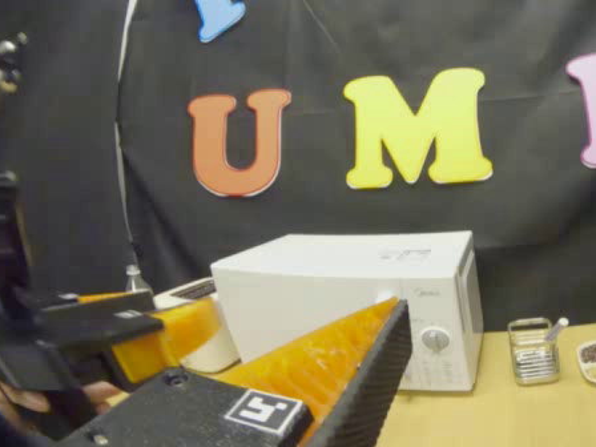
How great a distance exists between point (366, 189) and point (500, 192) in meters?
0.31

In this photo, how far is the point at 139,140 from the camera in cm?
114.3

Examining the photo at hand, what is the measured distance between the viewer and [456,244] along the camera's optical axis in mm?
704

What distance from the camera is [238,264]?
0.76 m

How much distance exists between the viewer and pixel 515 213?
833mm

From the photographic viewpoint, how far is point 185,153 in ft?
3.67

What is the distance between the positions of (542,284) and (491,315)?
0.14 m

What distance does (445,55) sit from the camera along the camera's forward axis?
86.4 centimetres

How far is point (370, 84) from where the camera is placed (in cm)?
95.4

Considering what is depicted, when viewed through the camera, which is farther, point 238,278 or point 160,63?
point 160,63

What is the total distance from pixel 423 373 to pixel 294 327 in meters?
0.21

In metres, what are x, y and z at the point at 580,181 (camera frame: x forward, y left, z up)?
(0.744, -0.581, 0.085)

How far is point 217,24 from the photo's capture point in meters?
1.06

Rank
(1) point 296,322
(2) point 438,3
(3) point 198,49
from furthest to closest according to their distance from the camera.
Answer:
(3) point 198,49, (2) point 438,3, (1) point 296,322

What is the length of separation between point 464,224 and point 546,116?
0.33 metres

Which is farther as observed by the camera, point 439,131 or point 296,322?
point 439,131

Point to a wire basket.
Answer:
(531, 350)

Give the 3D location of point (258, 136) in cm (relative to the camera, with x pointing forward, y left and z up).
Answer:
(106.6, 10.5, 23.6)
